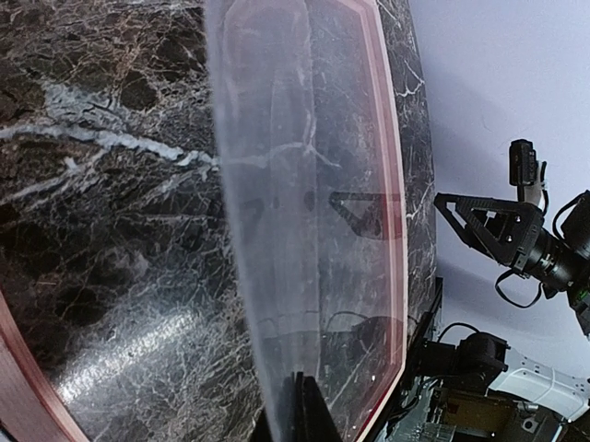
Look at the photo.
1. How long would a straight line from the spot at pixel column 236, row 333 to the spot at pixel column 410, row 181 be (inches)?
About 12.7 inches.
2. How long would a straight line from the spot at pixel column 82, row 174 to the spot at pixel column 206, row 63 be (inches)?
About 3.1 inches.
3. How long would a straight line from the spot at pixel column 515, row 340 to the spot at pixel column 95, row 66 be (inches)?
About 32.0 inches.
